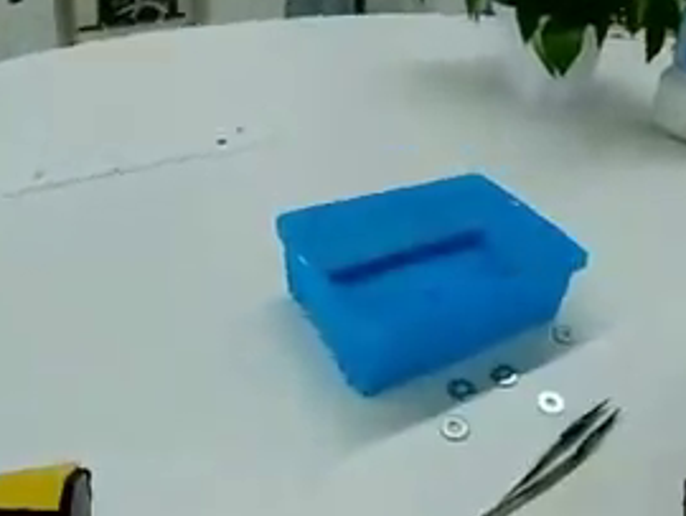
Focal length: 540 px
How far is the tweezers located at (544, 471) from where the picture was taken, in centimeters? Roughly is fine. 25 cm
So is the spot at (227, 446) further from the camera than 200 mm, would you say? Yes
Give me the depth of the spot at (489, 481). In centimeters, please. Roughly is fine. 25 cm
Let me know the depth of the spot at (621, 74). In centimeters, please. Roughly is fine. 84 cm
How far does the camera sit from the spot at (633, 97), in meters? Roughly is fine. 0.74 m
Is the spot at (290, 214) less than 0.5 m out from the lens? Yes
